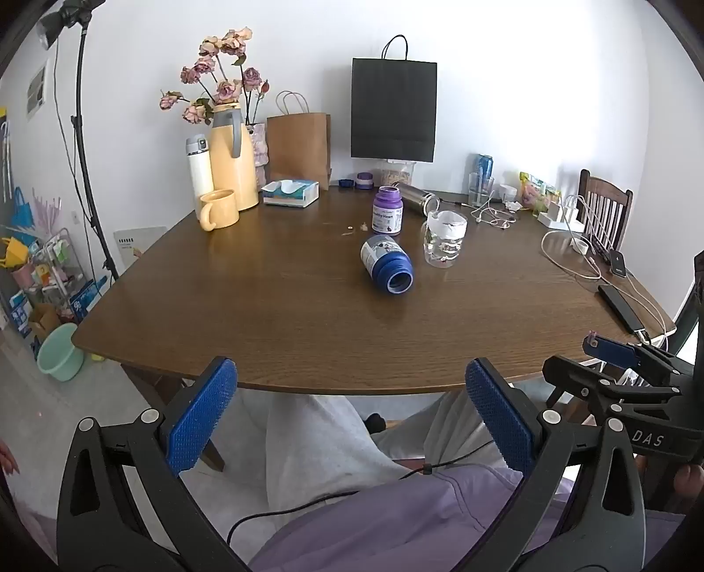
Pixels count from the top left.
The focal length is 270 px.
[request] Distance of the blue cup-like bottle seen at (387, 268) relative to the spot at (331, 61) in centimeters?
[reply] 75.2 cm.
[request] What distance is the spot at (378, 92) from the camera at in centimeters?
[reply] 60.5 cm.
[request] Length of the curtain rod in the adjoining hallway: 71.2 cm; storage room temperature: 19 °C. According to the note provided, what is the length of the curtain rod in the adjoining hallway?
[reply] The curtain rod in the adjoining hallway is 71.2 cm long.
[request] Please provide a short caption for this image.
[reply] Household items on a brown table
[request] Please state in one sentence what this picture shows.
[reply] The picture shows a brown table holding bottles, a mug, a clear glass and other household items, with black gripper arms in the foreground.
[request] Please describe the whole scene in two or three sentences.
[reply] A brown table stands in a room with white walls, and a person is seated at its near side. On the table are a purple bottle standing upright, a blue bottle lying on its side, a clear glass, a yellow mug, a tall yellow pitcher, paper bags and several cables. Black gripper arms with blue pads extend into the foreground, and a green basin sits on the floor to the left.
